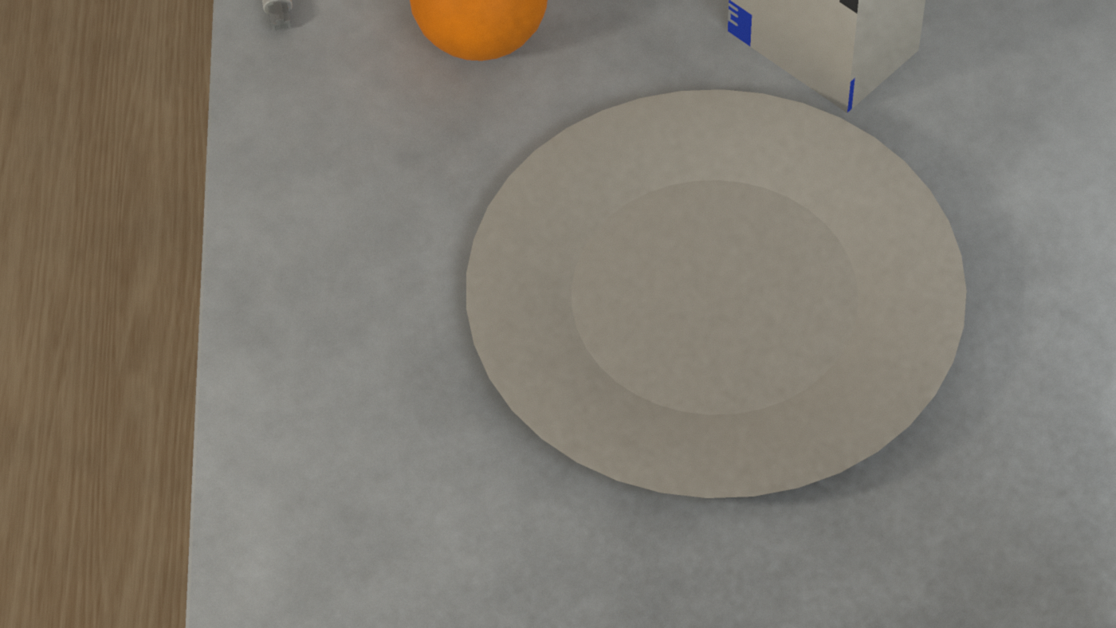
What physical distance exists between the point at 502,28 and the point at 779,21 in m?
0.157

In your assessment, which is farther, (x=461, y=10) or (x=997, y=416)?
(x=461, y=10)

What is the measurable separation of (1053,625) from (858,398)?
0.155m

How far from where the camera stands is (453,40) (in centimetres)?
138.5

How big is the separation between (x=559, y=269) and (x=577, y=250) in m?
0.017

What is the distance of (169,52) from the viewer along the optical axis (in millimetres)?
2293

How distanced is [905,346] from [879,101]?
0.177 m

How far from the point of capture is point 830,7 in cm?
133.8

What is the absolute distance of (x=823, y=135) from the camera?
1.368 metres

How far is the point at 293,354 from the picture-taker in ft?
4.304

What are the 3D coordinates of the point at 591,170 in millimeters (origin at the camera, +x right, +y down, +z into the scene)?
(19, -80, 1362)

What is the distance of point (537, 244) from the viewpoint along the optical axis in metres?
1.335

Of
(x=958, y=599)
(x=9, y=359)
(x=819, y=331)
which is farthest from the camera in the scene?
(x=9, y=359)

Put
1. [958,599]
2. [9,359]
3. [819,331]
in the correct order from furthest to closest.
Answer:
[9,359] > [819,331] > [958,599]

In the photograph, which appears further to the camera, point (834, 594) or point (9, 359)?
point (9, 359)

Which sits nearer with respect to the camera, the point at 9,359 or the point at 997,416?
the point at 997,416

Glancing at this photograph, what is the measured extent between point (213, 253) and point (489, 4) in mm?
209

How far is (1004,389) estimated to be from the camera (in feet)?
4.214

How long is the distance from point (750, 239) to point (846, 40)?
0.123 meters

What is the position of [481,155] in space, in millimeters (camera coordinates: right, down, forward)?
(-44, -90, 1385)

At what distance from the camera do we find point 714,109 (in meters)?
1.381

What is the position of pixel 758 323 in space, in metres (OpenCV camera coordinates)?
(0.108, 0.005, 1.308)

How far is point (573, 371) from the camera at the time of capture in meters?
1.290
